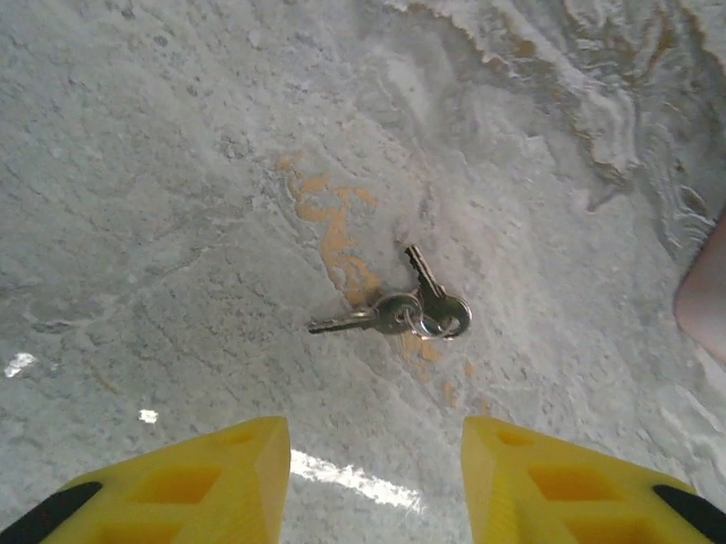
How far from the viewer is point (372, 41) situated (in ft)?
0.370

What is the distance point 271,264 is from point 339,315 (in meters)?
0.023

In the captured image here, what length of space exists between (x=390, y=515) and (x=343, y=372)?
0.049 m

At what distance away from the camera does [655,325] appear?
0.497 ft

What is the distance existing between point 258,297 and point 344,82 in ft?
0.194

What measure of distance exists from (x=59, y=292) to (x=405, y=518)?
114mm

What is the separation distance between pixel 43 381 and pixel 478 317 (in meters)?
0.113

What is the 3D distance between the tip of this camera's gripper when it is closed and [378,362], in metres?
0.034

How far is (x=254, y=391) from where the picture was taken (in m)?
0.117

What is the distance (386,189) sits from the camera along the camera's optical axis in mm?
119

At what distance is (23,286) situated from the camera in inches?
3.92

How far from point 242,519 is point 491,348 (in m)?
0.091

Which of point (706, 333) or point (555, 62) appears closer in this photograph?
point (555, 62)

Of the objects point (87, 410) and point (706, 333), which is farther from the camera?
point (706, 333)

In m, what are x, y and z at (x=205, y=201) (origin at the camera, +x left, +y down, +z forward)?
(0.039, -0.017, 0.108)

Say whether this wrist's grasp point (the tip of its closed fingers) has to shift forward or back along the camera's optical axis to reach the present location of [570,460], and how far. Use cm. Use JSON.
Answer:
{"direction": "back", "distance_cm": 2.3}

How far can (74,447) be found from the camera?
0.107 metres

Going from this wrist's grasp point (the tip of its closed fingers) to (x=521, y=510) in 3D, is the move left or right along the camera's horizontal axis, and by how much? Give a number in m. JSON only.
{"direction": "right", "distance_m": 0.019}

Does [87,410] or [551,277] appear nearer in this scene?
[87,410]

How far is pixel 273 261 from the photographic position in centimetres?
11.4

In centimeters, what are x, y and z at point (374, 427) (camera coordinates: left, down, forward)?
(-0.2, 4.5, 12.8)

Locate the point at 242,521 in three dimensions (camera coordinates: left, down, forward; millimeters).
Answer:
(18, 36, 64)

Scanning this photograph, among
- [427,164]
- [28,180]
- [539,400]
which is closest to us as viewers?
[28,180]

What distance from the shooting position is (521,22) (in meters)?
0.123

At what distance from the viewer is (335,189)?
11.6 cm

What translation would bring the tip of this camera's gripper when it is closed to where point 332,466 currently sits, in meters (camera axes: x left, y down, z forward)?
(0.011, 0.020, 0.034)

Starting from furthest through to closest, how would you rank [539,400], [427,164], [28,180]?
[539,400]
[427,164]
[28,180]
